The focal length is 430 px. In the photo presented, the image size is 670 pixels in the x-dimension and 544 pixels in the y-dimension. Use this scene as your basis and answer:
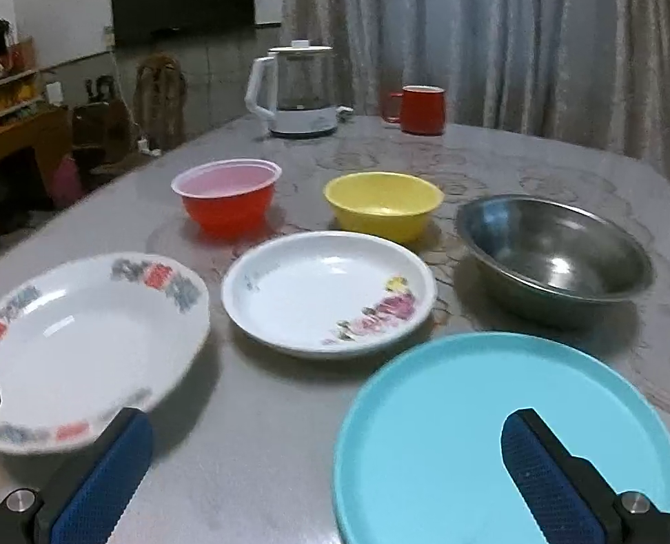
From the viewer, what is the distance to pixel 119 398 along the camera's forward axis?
0.738ft

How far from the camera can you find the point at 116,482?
7.8 cm

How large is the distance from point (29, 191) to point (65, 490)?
326.1 centimetres

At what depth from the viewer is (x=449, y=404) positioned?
0.236m

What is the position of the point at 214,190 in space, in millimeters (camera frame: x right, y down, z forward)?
(-138, -94, 469)

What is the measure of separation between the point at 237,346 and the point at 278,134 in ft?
1.843

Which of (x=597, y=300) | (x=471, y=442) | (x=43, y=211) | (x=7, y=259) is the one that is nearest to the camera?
(x=471, y=442)

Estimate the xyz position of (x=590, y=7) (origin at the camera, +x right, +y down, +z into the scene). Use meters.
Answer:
(1.109, -1.154, 1.321)

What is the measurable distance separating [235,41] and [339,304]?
2141mm

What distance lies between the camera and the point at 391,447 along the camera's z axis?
212 millimetres

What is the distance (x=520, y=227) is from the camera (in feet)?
1.221

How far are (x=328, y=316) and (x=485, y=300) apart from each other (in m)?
0.129

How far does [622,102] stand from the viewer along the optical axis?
1.425 meters

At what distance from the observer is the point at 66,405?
222 mm

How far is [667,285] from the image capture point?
13.46 inches

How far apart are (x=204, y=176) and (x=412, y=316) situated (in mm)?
302

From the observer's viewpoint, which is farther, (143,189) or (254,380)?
(143,189)

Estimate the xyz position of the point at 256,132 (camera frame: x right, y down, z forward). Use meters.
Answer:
(-0.154, -0.277, 0.800)

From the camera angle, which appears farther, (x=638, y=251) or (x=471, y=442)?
(x=638, y=251)

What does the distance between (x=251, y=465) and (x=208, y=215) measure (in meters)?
0.261

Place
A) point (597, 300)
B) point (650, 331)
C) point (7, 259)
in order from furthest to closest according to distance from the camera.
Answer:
point (7, 259) > point (650, 331) > point (597, 300)

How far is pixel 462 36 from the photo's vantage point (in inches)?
62.43
